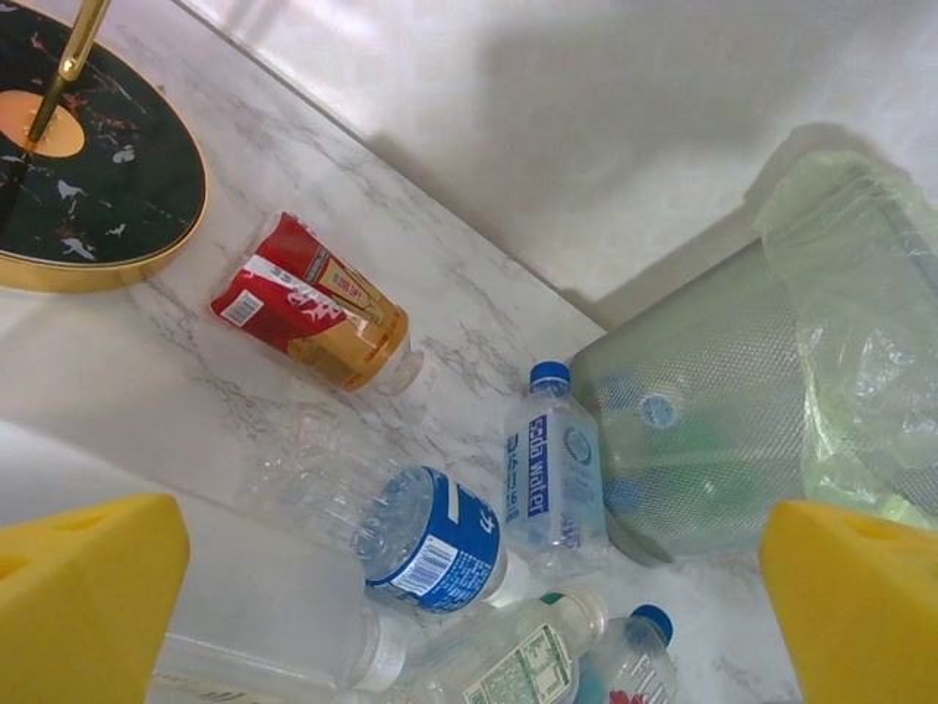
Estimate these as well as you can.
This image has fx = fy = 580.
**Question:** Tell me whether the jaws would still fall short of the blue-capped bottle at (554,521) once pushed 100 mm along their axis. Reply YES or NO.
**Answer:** YES

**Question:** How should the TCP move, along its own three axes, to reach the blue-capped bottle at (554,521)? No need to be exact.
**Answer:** 0.05 m to the right, 0.20 m down, 0.19 m forward

